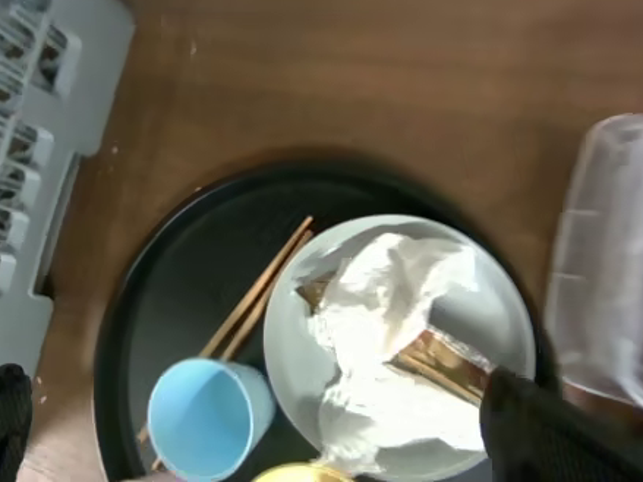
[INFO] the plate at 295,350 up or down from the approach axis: down
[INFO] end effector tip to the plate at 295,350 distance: 30cm
